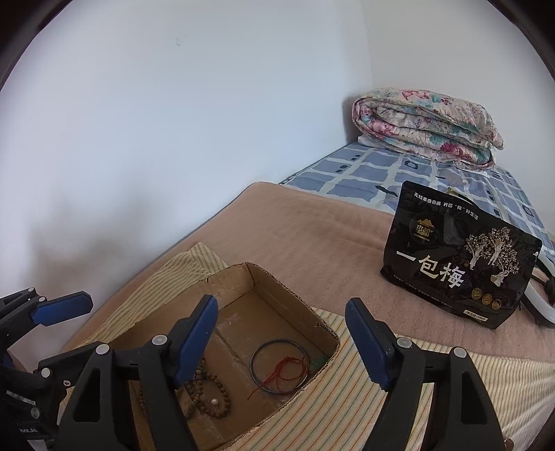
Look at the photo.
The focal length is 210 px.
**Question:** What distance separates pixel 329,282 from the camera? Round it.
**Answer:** around 12 inches

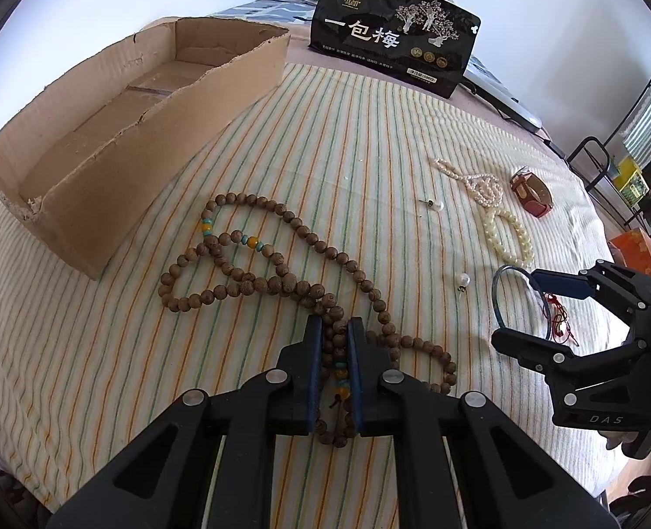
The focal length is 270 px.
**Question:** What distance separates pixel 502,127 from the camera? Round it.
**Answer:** around 13 inches

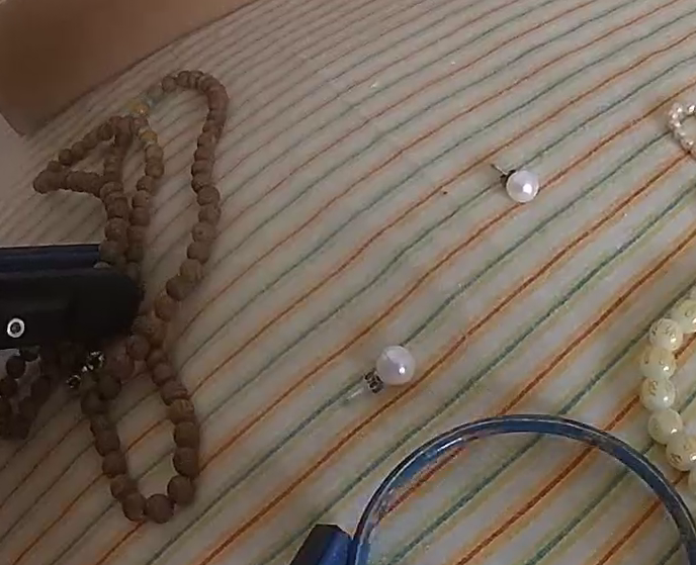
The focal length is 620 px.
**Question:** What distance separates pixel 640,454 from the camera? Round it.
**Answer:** around 4 inches

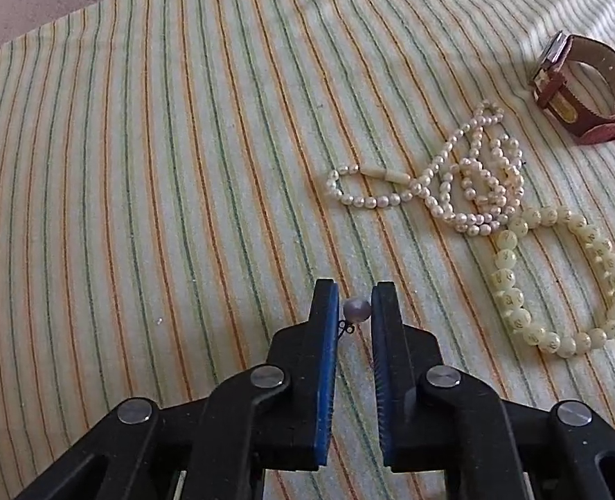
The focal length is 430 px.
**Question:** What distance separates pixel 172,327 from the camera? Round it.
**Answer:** around 5 inches

